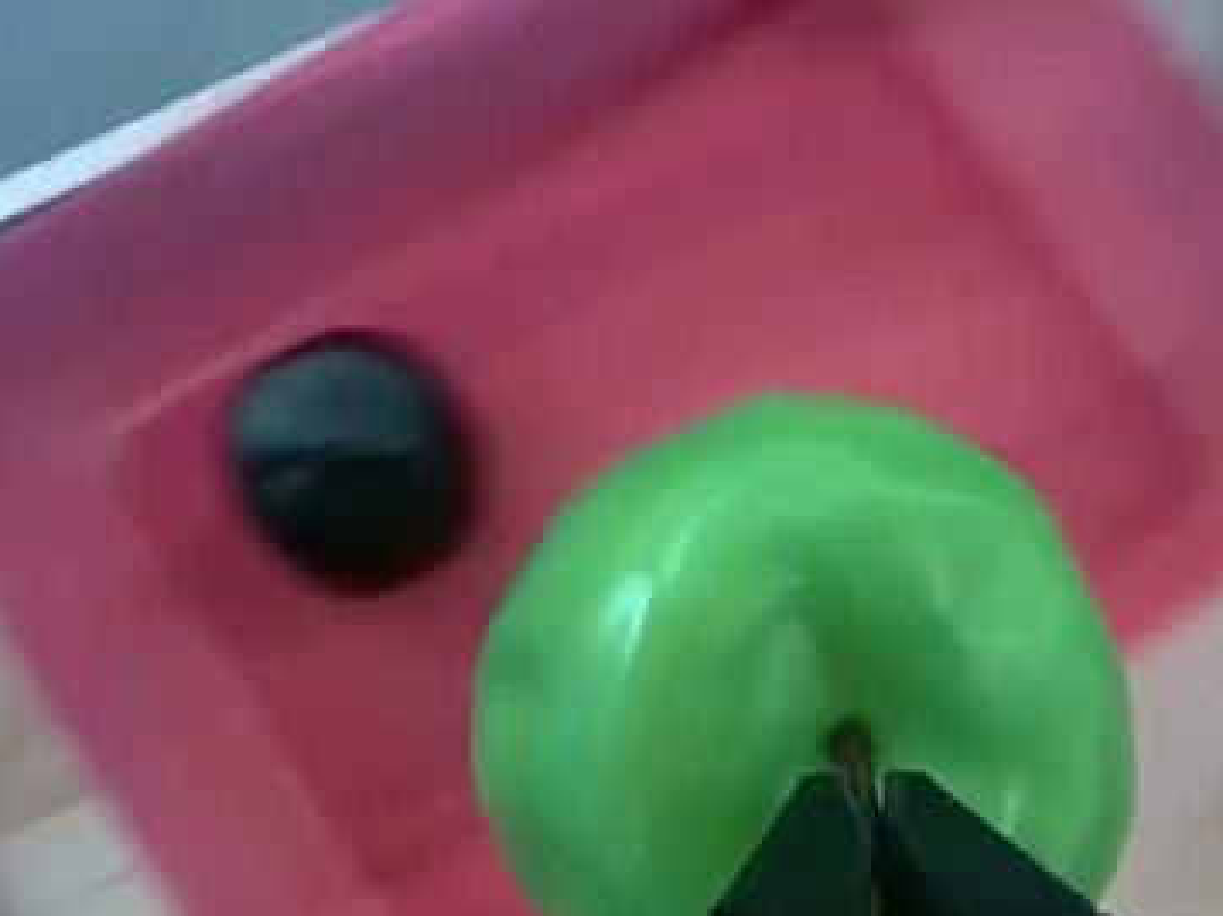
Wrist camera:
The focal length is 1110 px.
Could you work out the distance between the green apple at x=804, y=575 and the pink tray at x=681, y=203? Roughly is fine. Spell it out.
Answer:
Eight inches
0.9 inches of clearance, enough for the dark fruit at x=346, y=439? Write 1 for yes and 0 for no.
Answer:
0
